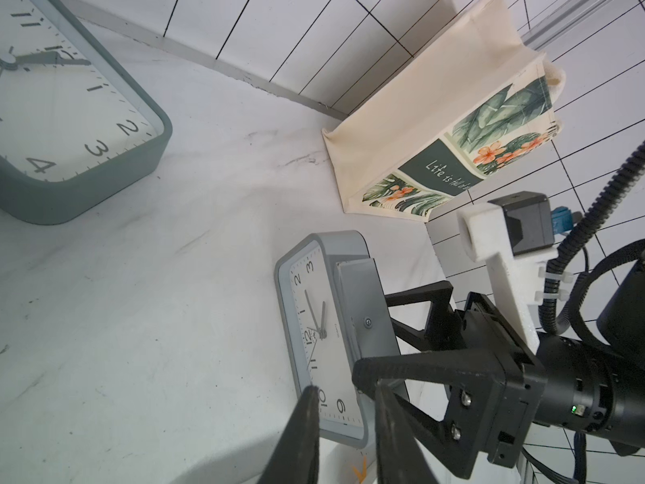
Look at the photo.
Prompt: If the teal clock at <54, 130> were slid right in the camera's view with the gripper held still, would the two get closer?
Response: yes

Prompt: Should a planner that only sees the left half of the picture be able to grasp the canvas bag at <462, 115>?
Response: no

Prompt: A speaker who always confuses left and right asks for 'the left one' of the grey rectangular alarm clock at <336, 318> and the teal clock at <54, 130> in this picture. Which do they actually want, the grey rectangular alarm clock at <336, 318> or the teal clock at <54, 130>?
Response: the grey rectangular alarm clock

